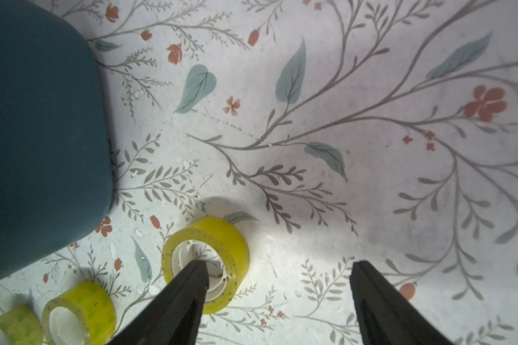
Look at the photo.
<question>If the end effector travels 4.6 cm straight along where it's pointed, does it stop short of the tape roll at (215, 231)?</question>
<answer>No.</answer>
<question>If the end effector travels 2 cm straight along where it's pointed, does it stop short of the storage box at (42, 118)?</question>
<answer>Yes.</answer>
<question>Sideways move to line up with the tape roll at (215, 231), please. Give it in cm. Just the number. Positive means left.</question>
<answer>+3.7</answer>
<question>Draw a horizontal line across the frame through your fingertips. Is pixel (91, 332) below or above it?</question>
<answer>Below.</answer>
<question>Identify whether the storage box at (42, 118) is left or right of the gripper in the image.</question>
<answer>left</answer>
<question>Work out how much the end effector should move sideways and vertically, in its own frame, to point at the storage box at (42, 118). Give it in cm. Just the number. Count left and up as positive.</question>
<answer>[+12.0, +5.6]</answer>
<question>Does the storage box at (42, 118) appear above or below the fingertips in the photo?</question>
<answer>Above.</answer>
